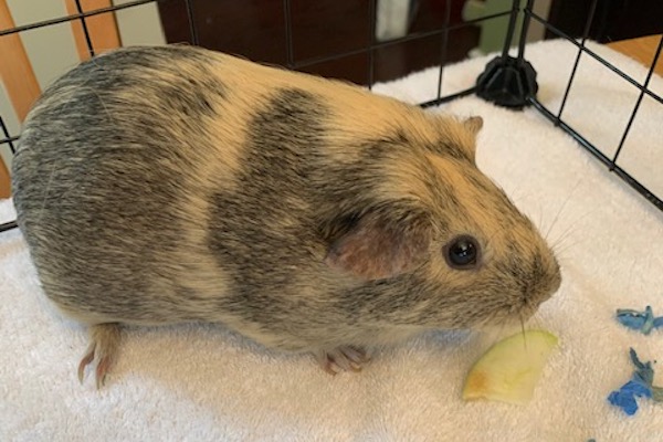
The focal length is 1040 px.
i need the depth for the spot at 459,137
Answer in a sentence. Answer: The camera depth at the spot at 459,137 is 44.5 cm.
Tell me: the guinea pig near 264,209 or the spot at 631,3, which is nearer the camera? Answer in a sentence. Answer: In the comparison between the guinea pig near 264,209 and the spot at 631,3, the closer to the camera is the guinea pig near 264,209.
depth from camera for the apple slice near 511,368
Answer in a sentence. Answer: The distance from the camera to the apple slice near 511,368 comes out to 47.7 cm.
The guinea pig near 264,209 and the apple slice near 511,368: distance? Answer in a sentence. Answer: The segment joining the guinea pig near 264,209 and the apple slice near 511,368 has a length of 14.3 cm.
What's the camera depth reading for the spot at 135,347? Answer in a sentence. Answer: In this image, the depth of the spot at 135,347 is roughly 49.4 cm.
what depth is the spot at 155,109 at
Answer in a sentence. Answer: In camera coordinates, the spot at 155,109 has a depth of 42.7 cm.
